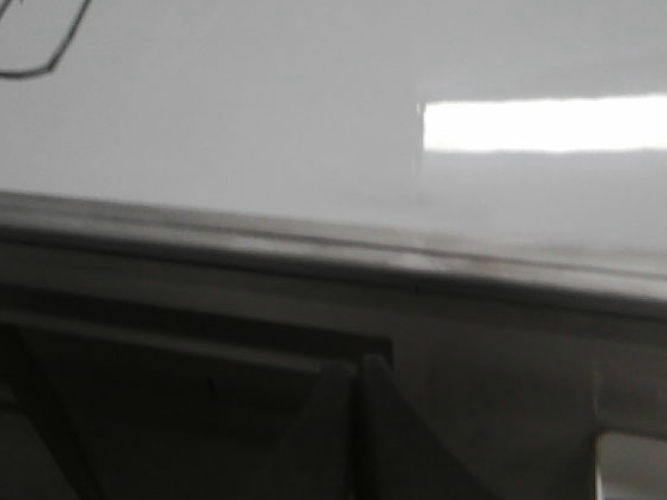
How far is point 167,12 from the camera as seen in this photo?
30.4cm

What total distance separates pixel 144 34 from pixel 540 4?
19.3cm

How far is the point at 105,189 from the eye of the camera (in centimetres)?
28.4

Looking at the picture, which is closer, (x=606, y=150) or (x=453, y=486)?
(x=453, y=486)

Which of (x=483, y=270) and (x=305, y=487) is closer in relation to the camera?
(x=305, y=487)

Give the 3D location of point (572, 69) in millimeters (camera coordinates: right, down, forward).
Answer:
(99, -74, 239)

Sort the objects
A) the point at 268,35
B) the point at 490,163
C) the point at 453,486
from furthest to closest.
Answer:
1. the point at 268,35
2. the point at 490,163
3. the point at 453,486

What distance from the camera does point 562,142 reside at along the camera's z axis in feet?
0.77

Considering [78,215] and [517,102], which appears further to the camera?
[78,215]

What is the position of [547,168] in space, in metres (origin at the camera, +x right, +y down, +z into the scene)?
(0.086, -0.033, 0.232)

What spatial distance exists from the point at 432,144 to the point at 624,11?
0.312 ft

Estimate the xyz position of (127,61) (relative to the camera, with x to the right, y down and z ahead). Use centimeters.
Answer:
(-10.4, -9.6, 30.3)

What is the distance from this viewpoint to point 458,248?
234mm

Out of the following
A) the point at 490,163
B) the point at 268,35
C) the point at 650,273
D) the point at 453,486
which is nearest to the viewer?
the point at 453,486

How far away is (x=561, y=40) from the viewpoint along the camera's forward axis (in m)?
0.24

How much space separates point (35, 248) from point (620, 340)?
28.3 centimetres

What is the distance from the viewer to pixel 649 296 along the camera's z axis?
0.21 meters

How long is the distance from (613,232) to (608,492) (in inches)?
6.86

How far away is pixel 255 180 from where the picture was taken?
26.5 centimetres

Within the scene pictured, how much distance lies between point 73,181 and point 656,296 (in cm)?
26.1

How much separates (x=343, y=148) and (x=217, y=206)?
6.2cm

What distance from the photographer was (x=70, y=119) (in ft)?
0.99

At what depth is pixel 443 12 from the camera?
0.26 metres
